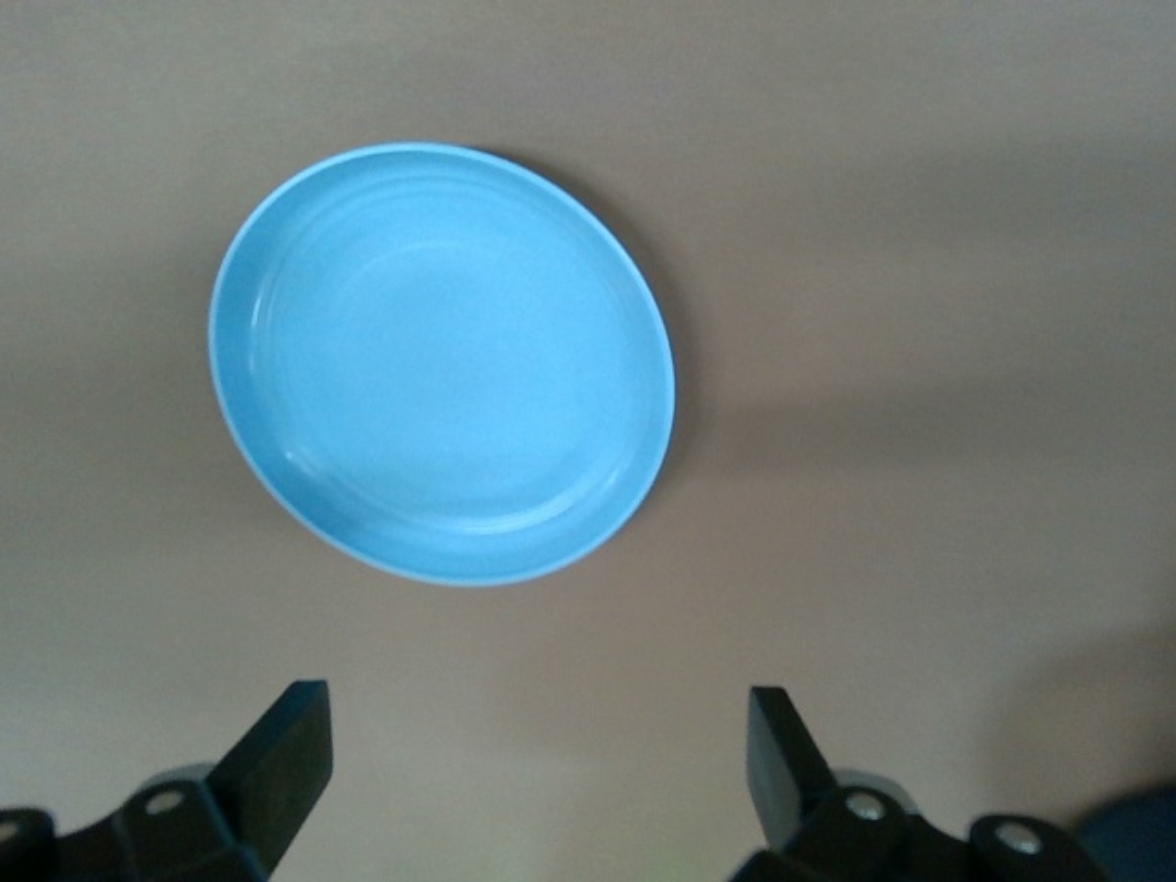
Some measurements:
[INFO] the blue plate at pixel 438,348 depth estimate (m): 0.312
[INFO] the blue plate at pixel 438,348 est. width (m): 0.198
